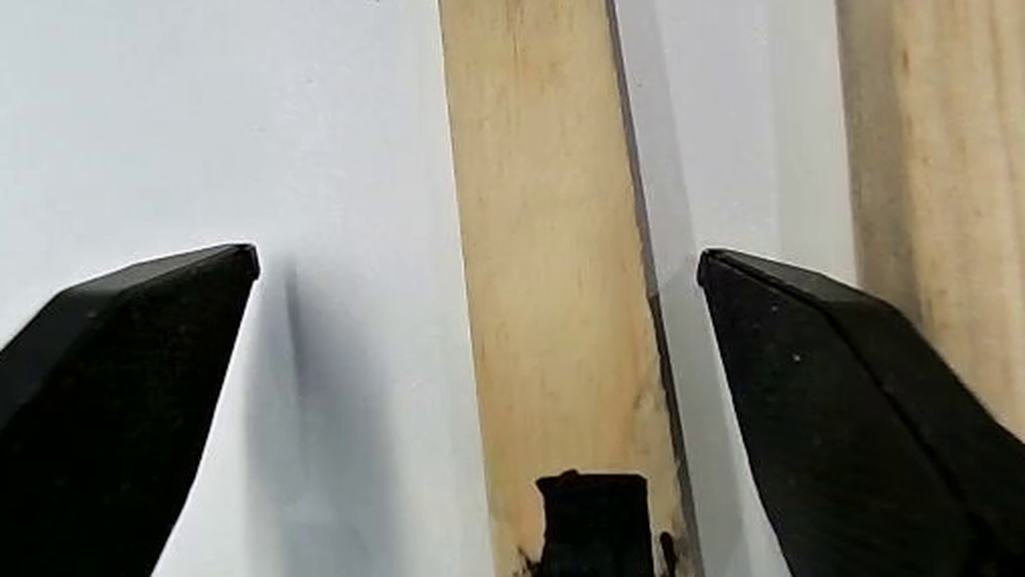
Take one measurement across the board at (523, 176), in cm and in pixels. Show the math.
True size: about 2.8 cm
Opposite edges: (456, 186), (628, 163)
Size in pixels = sqrt((628 - 456)^2 + (186 - 163)^2) = 174 px
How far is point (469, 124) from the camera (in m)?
0.100
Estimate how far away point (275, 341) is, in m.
0.111
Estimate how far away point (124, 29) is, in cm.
12.4
